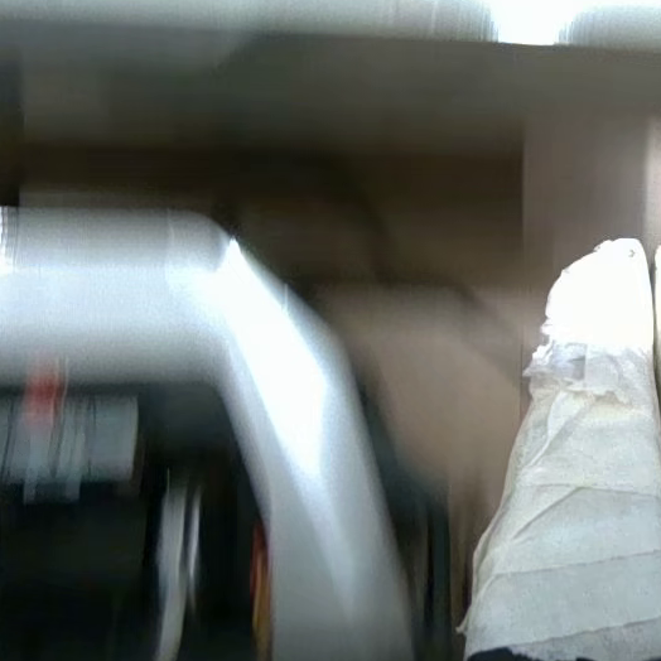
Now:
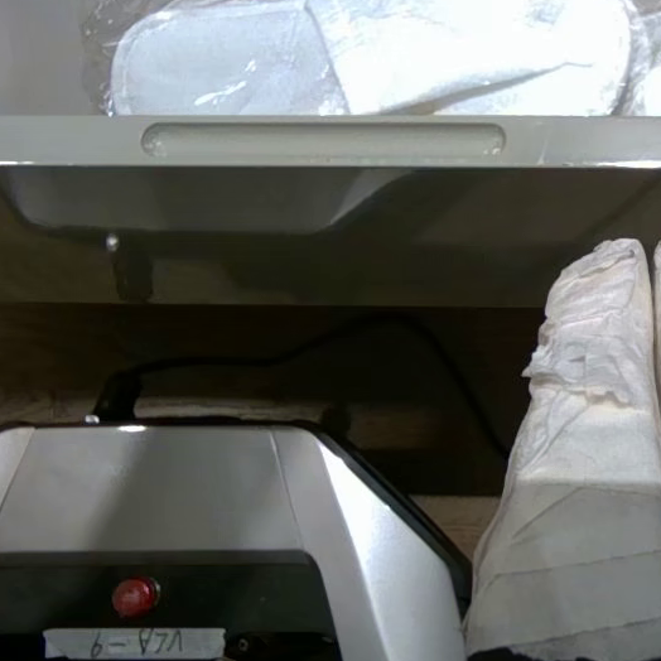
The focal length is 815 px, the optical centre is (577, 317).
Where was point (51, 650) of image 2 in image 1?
out of view
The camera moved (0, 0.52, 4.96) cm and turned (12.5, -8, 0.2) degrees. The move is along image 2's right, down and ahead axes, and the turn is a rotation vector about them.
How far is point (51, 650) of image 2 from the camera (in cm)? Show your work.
Same point in image 1: out of view, so can't triangulate
Depth: about 57.1 cm
